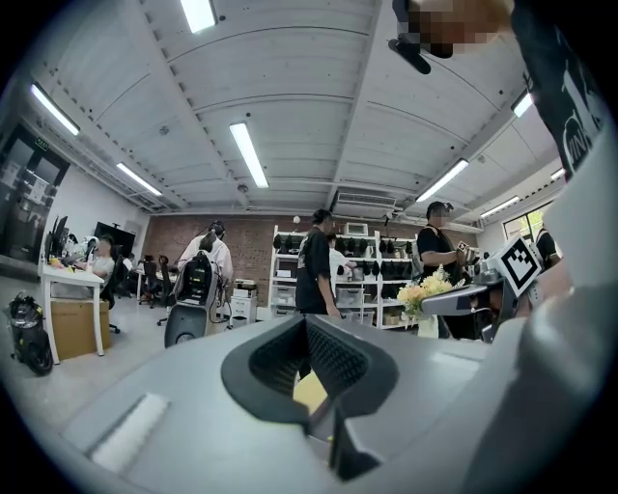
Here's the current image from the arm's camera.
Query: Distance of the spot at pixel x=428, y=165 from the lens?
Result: 1.98m
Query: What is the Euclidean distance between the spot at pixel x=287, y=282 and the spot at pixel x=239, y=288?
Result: 1.00m
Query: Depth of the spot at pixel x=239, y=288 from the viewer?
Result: 2.79m
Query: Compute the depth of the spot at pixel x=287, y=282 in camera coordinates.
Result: 2.84m
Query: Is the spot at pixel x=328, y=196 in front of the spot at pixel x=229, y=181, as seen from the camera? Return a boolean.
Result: false
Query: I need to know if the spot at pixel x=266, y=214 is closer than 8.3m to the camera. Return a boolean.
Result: true
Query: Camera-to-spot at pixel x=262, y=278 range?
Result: 3.19m
